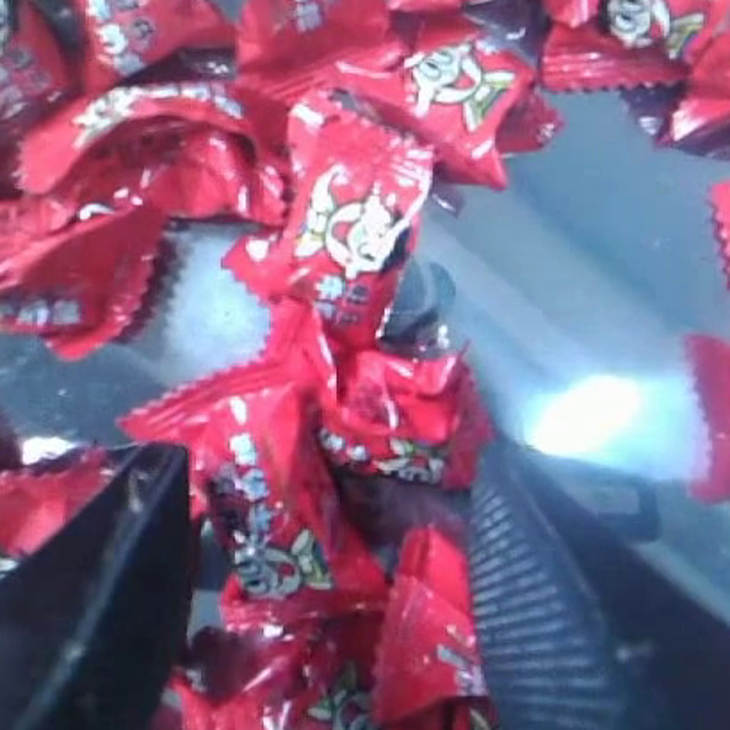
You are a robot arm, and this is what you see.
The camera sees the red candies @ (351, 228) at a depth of 5 inches.
